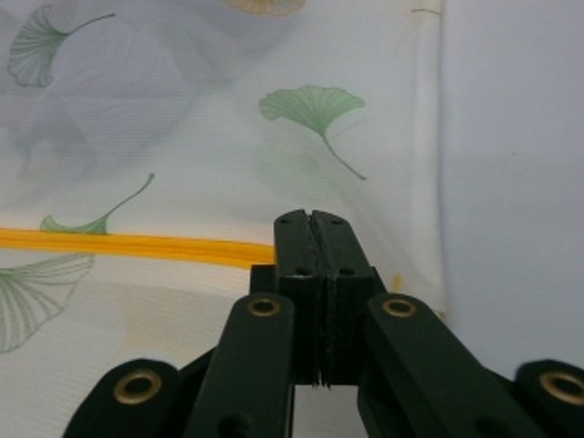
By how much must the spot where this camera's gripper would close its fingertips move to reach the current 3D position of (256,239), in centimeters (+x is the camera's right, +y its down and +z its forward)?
(-2.0, 0.3, 6.2)

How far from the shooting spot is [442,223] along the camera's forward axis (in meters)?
0.15

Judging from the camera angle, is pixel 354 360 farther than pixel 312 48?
No

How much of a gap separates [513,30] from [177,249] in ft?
0.67

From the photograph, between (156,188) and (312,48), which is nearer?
(156,188)

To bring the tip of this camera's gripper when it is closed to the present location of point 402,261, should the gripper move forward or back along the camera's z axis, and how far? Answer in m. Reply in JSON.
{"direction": "forward", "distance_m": 0.039}

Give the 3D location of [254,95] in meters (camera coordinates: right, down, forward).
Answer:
(-0.021, -0.069, 0.220)

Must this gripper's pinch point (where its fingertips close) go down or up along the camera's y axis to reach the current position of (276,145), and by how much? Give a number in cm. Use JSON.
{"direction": "up", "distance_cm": 4.3}

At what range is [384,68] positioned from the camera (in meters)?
0.21

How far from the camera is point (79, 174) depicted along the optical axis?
0.21 meters

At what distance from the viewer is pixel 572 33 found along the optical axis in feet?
0.66

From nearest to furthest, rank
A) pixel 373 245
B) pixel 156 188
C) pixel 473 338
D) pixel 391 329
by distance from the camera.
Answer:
pixel 391 329 → pixel 473 338 → pixel 373 245 → pixel 156 188

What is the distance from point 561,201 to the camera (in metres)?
0.15

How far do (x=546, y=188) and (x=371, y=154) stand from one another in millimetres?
69

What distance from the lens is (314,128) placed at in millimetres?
197

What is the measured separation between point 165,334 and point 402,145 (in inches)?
5.15

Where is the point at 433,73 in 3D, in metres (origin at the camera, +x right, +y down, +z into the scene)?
(0.071, -0.073, 0.202)

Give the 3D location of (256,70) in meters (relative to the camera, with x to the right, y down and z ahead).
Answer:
(-0.021, -0.088, 0.234)

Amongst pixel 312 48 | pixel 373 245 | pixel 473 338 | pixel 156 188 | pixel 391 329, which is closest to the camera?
pixel 391 329

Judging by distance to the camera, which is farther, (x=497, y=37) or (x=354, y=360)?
(x=497, y=37)

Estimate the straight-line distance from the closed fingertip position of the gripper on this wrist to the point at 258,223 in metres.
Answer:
0.07

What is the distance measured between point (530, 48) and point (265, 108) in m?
0.14

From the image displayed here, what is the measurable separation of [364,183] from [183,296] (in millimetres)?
91

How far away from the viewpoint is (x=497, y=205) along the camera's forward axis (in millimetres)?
155

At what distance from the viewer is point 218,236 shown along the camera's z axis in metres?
0.18

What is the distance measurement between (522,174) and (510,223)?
0.082ft

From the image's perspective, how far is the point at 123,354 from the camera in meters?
0.16
